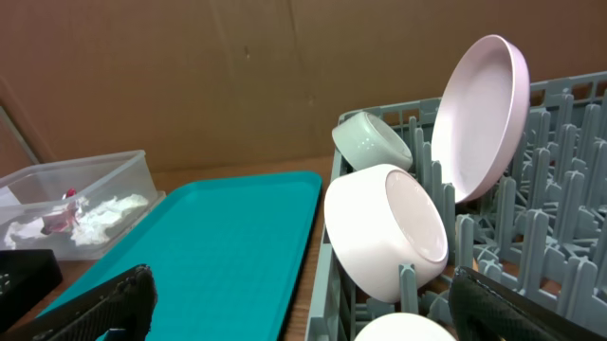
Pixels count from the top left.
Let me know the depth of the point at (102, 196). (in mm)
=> 474 millimetres
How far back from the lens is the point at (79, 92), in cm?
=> 72.5 centimetres
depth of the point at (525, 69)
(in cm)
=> 25.9 centimetres
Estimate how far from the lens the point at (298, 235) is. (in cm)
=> 41.4 centimetres
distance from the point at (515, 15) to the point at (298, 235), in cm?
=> 46.6 centimetres
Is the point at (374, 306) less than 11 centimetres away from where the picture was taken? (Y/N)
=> N
